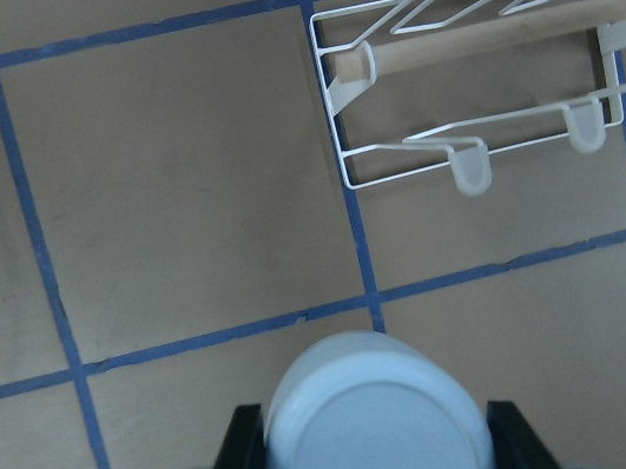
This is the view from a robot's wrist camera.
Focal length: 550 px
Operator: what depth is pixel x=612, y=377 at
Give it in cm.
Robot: 46.0
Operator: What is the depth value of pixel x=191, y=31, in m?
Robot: 0.411
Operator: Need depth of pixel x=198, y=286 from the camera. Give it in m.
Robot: 0.432
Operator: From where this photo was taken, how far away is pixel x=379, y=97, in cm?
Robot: 42.3
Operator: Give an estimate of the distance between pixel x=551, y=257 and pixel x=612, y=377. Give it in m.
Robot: 0.121
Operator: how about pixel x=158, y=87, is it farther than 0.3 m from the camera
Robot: yes
